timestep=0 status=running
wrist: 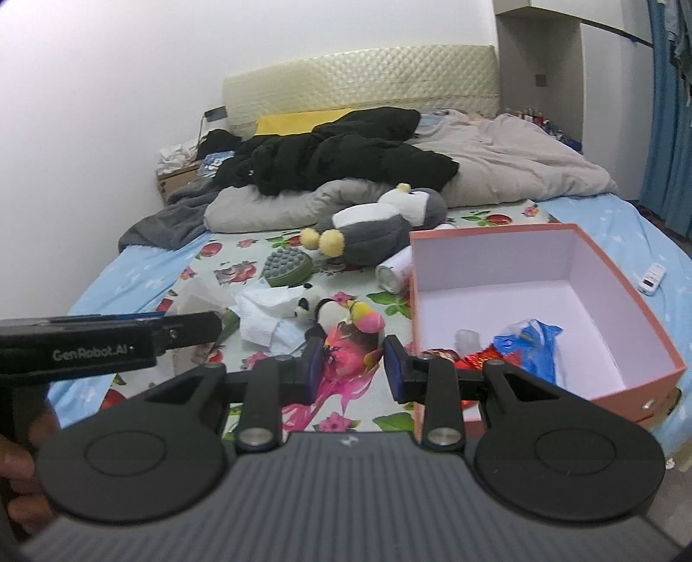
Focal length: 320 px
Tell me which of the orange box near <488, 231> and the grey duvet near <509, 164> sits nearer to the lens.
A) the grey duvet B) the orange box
B
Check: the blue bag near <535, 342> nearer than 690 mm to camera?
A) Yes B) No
A
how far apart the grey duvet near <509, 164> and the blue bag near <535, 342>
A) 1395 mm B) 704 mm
B
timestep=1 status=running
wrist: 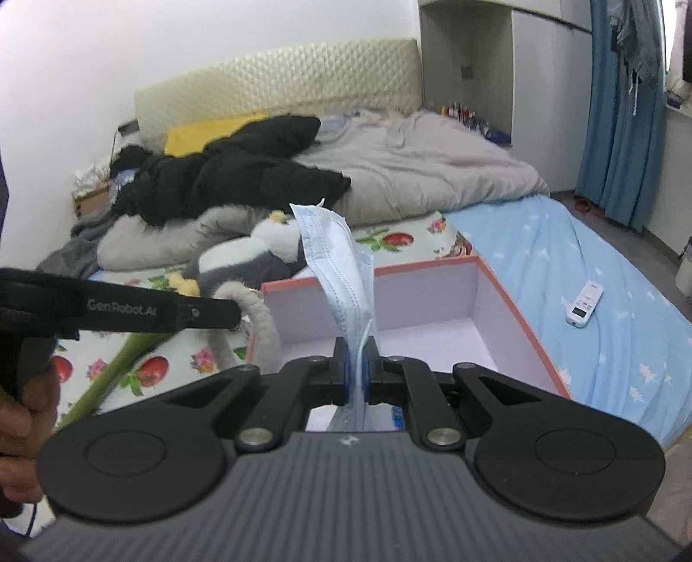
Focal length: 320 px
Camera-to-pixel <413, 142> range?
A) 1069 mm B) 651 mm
A
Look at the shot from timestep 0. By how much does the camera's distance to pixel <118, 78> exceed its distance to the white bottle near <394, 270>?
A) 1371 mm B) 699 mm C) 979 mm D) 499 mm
B
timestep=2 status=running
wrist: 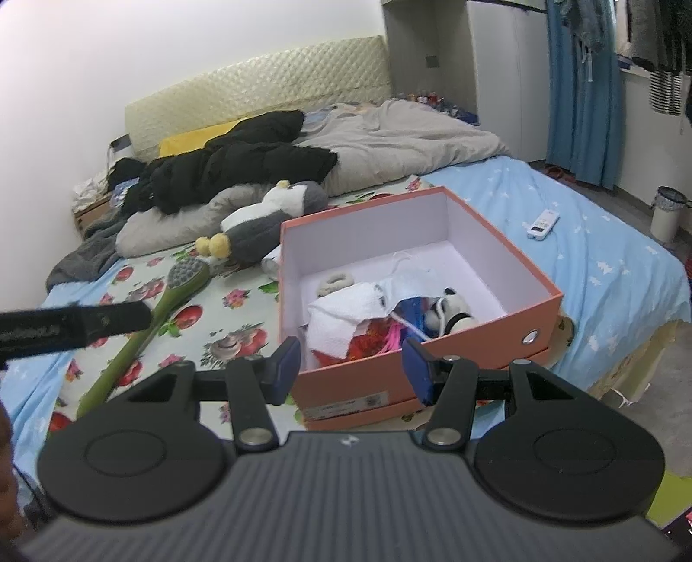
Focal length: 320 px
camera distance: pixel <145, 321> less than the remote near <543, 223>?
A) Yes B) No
A
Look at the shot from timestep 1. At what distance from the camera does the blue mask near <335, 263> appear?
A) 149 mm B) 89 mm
A
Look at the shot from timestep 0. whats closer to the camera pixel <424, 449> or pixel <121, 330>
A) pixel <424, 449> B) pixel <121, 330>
A
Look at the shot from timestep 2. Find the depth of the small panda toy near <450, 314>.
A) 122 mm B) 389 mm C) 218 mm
B
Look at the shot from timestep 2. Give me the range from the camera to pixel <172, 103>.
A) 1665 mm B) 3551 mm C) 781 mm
A
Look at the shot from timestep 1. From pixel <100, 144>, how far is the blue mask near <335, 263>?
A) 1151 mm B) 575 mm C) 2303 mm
C
